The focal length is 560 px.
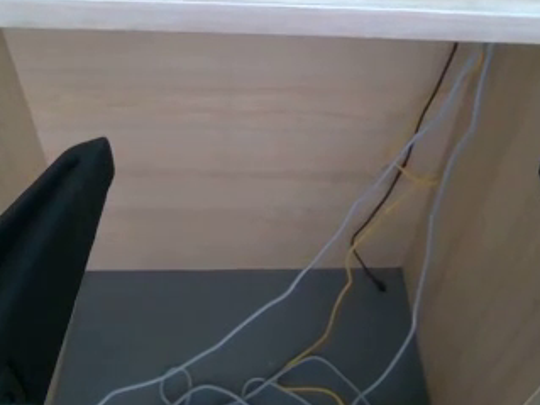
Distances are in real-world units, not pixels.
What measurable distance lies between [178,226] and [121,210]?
5.00 inches

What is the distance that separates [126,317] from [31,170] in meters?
0.437

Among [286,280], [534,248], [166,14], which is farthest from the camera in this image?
[286,280]

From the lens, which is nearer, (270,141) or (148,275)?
(270,141)

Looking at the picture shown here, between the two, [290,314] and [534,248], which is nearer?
[534,248]

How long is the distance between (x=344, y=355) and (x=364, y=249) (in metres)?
0.241

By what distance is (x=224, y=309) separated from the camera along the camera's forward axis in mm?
1335

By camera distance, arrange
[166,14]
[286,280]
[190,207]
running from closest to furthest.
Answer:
[166,14]
[190,207]
[286,280]

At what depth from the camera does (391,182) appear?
1173 mm

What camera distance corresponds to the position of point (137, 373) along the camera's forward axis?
1.249 m

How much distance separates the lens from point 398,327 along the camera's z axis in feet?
4.310

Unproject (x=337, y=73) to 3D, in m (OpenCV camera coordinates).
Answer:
(0.119, -0.220, 0.971)

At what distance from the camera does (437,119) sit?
1.037 m

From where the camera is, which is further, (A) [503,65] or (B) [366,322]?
(B) [366,322]

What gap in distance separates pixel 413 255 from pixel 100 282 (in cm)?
73.1

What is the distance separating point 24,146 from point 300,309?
0.686m

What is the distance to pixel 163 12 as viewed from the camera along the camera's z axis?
274 mm

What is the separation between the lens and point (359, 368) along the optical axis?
1.257 m

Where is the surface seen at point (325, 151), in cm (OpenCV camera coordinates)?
(11.2, -9.8, 110.7)

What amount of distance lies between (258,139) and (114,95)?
26.8cm

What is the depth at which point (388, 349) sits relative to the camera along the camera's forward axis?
1.285 metres

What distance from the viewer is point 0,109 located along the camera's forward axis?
0.916 meters

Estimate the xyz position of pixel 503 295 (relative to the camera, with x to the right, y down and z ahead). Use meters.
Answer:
(0.364, 0.144, 0.883)
